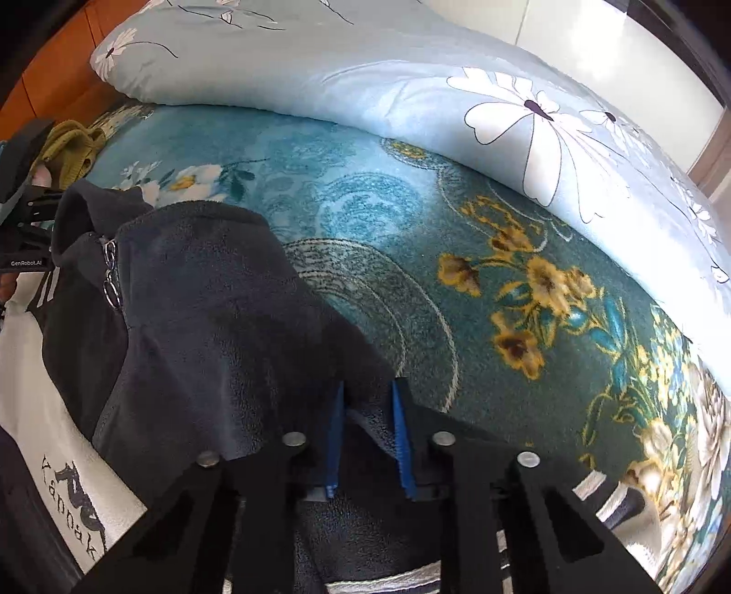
1. Need depth of the surface at (361, 483) from the camera.
[A] 20.7 centimetres
[B] 2.3 centimetres
[C] 4.8 centimetres
[D] 10.0 centimetres
D
2. At what distance from the camera does the surface at (326, 332) appear?
[A] 12.2 centimetres
[B] 7.4 centimetres
[C] 32.8 centimetres
[D] 20.0 centimetres
A
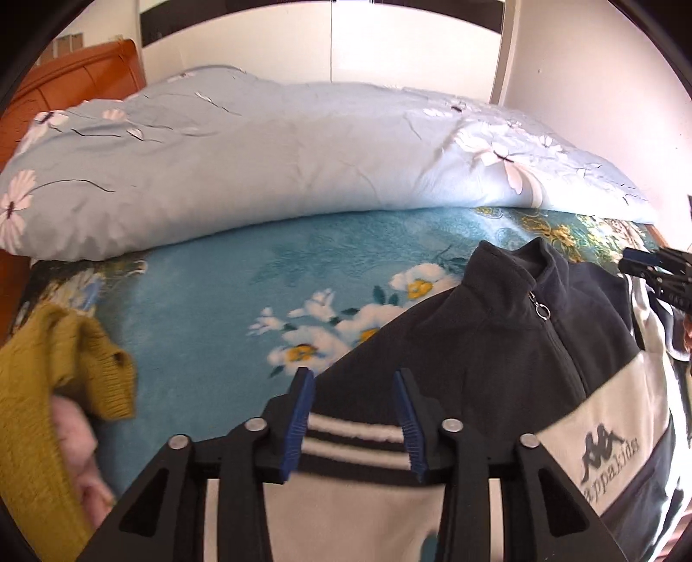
3. Need depth of the surface at (247, 228) from the camera.
[A] 32.4 centimetres
[B] 114.8 centimetres
[C] 61.0 centimetres
[D] 17.2 centimetres
A
4. At what distance from the camera does the surface at (442, 87) appear?
[A] 112.0 centimetres
[B] 66.3 centimetres
A
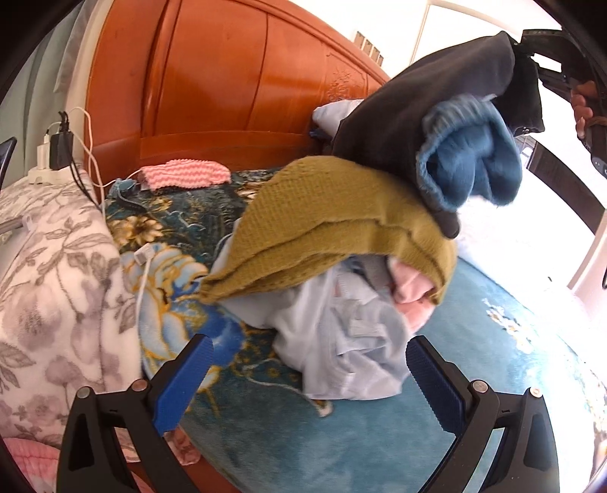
5. Need depth of the surface at (170, 399) from the camera.
[A] 3.7 centimetres
[B] 6.2 centimetres
[C] 10.3 centimetres
[D] 2.2 centimetres
B
6. At what distance from the camera does the surface at (351, 368) appear?
[A] 17.7 centimetres
[B] 7.7 centimetres
[C] 5.1 centimetres
[D] 11.7 centimetres
A
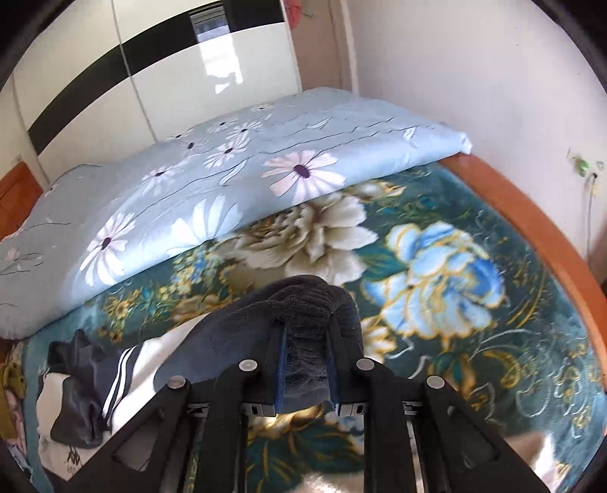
7. Need depth of the surface at (147, 270) from the camera.
[A] 38.6 centimetres
[B] 83.3 centimetres
[C] 179.9 centimetres
A
8. At what distance from the camera does the surface at (138, 394) appear?
[A] 63.5 centimetres
[B] 33.8 centimetres
[C] 18.0 centimetres
[D] 119.1 centimetres
C
